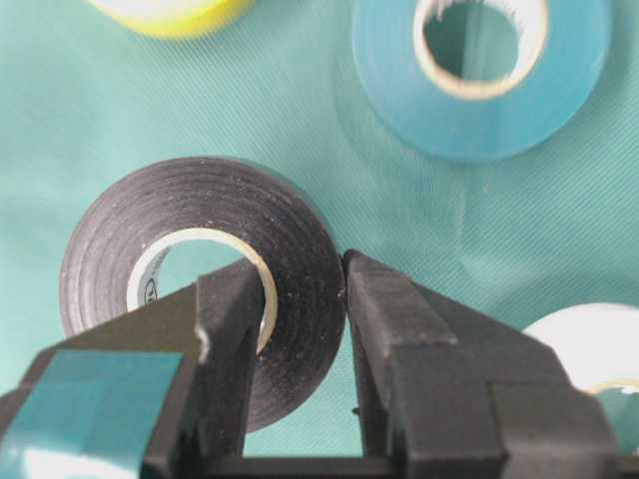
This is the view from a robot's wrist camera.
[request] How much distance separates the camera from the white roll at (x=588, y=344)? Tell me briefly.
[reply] Depth: 189 millimeters.
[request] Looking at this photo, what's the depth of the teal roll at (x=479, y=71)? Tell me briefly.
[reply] 203 millimeters, roughly.
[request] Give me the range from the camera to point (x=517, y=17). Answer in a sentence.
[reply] The depth is 194 millimeters.
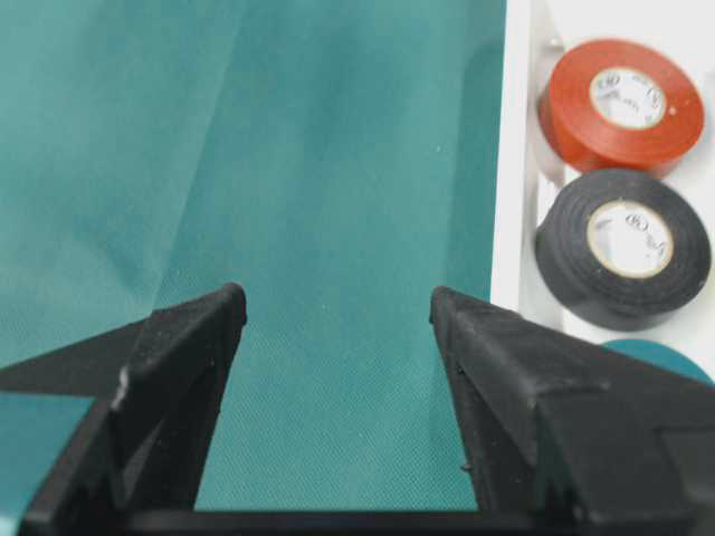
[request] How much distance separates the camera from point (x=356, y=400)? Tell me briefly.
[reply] Depth: 288 millimeters.
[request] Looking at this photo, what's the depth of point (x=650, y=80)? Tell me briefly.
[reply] 346 millimeters, roughly.
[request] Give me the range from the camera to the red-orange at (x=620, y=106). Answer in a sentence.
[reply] The depth is 359 millimeters.
